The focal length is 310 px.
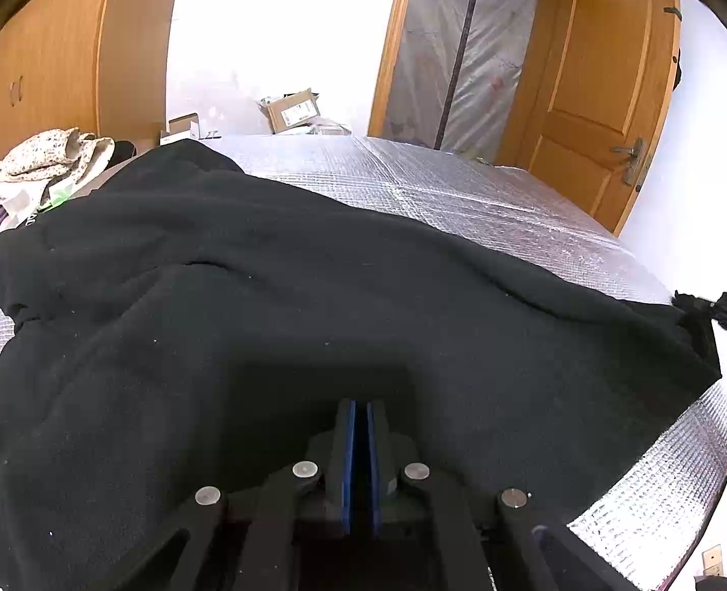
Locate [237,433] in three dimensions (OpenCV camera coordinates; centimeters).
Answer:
(-4.8, 5.1, 10.3)

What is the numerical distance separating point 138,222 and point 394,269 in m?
0.163

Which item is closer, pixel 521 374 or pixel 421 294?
pixel 521 374

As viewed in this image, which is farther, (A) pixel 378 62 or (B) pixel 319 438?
(A) pixel 378 62

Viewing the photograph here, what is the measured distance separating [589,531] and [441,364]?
0.380ft

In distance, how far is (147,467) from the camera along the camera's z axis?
3.20 inches

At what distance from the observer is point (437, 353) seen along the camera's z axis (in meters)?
0.149

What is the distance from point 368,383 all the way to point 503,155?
1.886m

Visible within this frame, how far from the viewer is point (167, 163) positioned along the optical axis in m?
0.237

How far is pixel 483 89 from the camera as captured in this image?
1414 mm

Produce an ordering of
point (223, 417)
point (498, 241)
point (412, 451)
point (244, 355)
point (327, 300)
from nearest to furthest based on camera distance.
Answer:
point (412, 451) → point (223, 417) → point (244, 355) → point (327, 300) → point (498, 241)

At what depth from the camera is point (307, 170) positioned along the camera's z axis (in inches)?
13.85

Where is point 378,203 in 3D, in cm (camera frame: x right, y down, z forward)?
(1.4, -9.0, 29.6)

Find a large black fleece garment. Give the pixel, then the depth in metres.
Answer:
(316, 300), 0.157 metres

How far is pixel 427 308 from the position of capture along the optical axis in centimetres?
16.7

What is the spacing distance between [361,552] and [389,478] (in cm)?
3.8

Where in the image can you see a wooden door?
(596,96)

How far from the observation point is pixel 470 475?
10.5 cm

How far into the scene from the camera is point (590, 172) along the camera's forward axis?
0.928m
